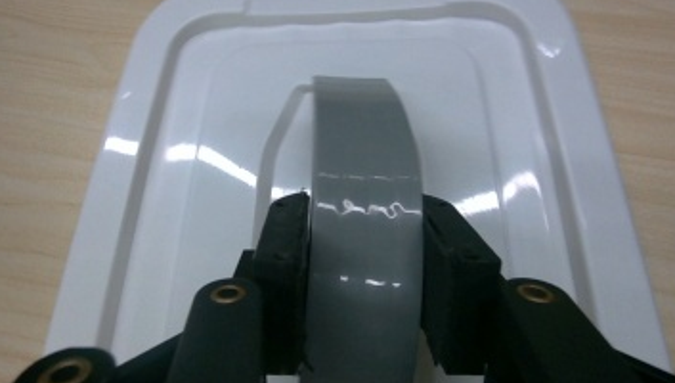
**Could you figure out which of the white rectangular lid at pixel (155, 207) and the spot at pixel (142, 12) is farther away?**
The spot at pixel (142, 12).

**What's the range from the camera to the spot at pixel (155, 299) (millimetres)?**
132 millimeters.

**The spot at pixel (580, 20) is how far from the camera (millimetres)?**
170 millimeters.

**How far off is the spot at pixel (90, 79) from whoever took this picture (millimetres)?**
170 millimeters.

